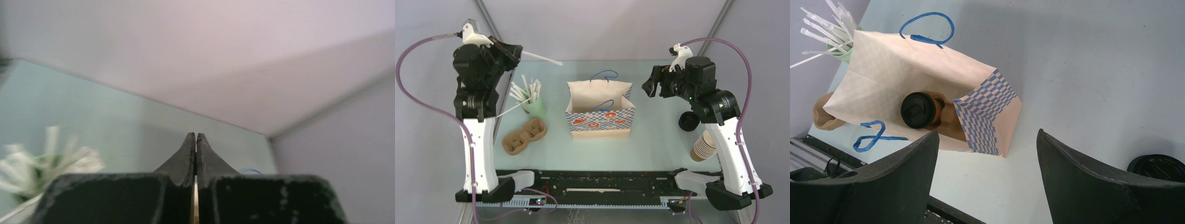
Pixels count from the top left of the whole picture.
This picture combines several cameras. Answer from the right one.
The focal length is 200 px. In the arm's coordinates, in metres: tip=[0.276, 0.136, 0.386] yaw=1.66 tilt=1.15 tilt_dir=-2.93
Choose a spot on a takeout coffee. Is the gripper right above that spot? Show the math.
Takeout coffee: at (918, 110)
Going straight down, the gripper lands at: (1025, 154)
Offset right in the image ≈ -0.236 m
Offset up in the image ≈ 0.096 m
Image right, in the arm's axes = (cos(yaw), sin(yaw)) = (cos(1.66), sin(1.66)) = (-0.089, 0.996)
Image up, in the arm's axes = (-sin(yaw), cos(yaw)) = (-0.996, -0.089)
Move = offset right × image right + offset up × image up = -0.236 × (-0.089, 0.996) + 0.096 × (-0.996, -0.089) = (-0.075, -0.244) m
Target = tip + move = (0.276, 0.136) + (-0.075, -0.244) = (0.201, -0.108) m
Length of the move = √((-0.075)² + (-0.244)²) = 0.255 m
Lined up (within 0.02 m)? 0.255 ≥ 0.02, so no
